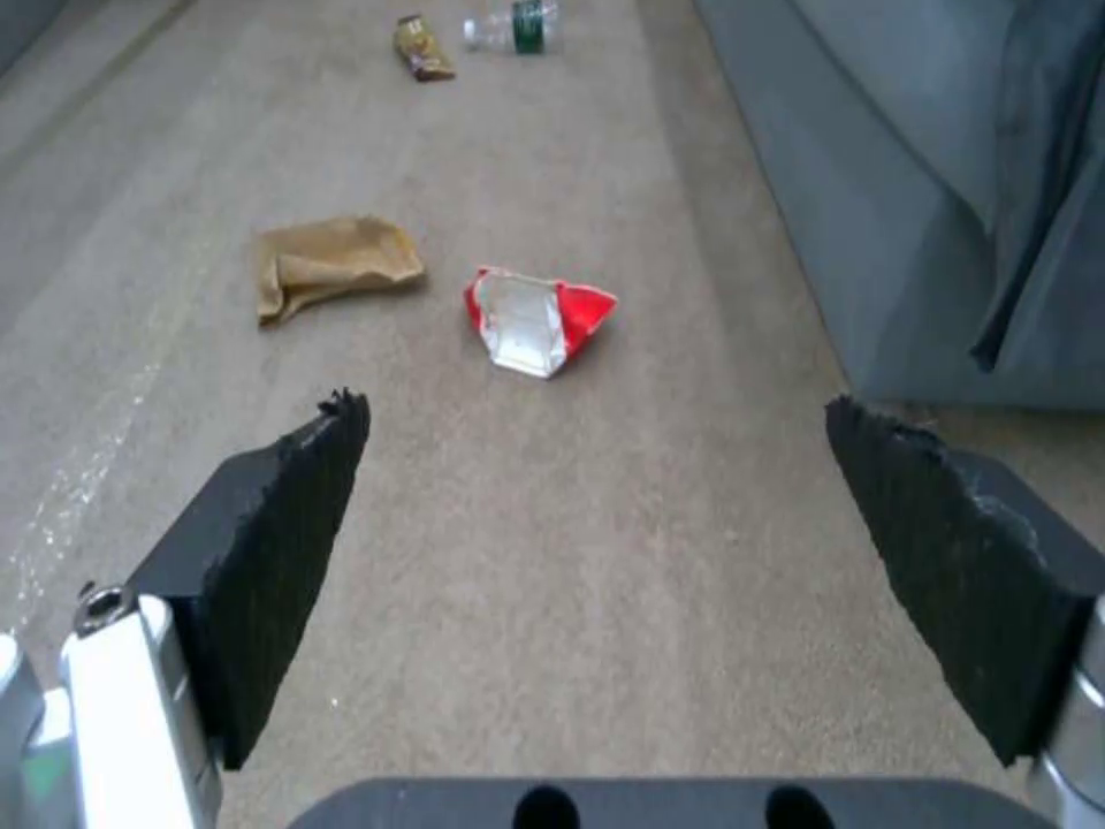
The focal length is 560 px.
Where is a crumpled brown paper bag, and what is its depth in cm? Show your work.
Location: (329, 264)
Opposite edges: (256, 281), (411, 238)
Size in pixels = √((411 − 256)² + (281 − 238)²) = 161 px
Actual size ≈ 16.4 cm
Distance from the camera = focal length × actual size ÷ size in pixels = 560 × 16.4 ÷ 161 = 57.0 cm
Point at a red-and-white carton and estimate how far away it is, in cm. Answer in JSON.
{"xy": [536, 317], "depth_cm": 54.7}
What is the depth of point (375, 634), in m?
0.411
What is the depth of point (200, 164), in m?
0.793
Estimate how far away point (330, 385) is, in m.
0.556
